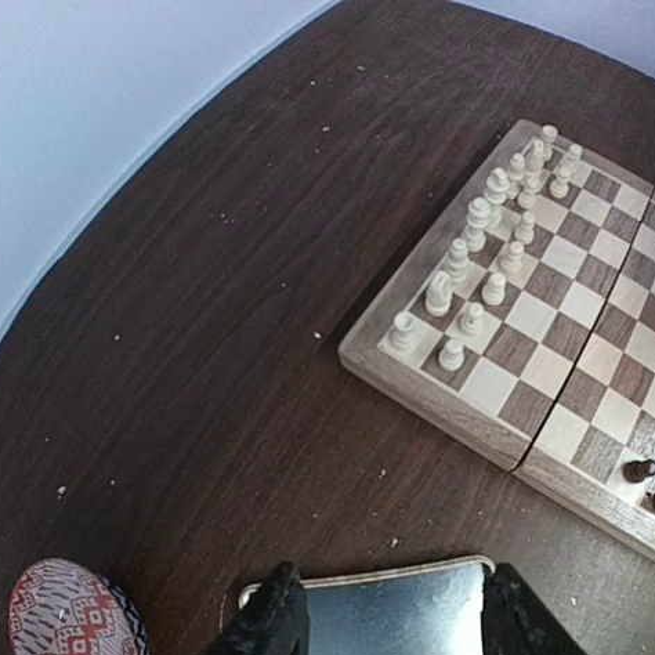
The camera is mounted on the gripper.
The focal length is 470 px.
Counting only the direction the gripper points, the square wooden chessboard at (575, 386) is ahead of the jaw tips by one hundred ninety-nine millimetres.
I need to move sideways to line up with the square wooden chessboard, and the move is one hundred twenty-three millimetres right.
